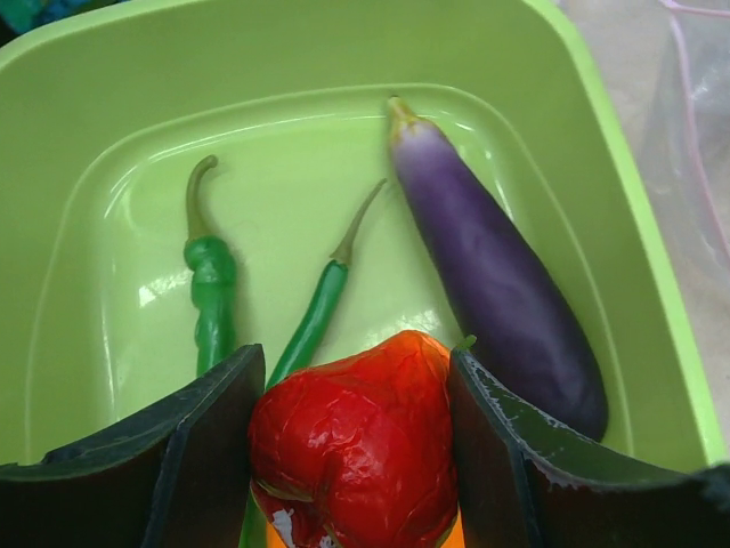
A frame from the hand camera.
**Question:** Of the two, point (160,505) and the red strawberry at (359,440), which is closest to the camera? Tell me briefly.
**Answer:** Point (160,505) is closer.

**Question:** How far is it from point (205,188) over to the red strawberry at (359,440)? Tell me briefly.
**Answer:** Around 20.8 cm.

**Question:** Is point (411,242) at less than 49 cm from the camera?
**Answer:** Yes.

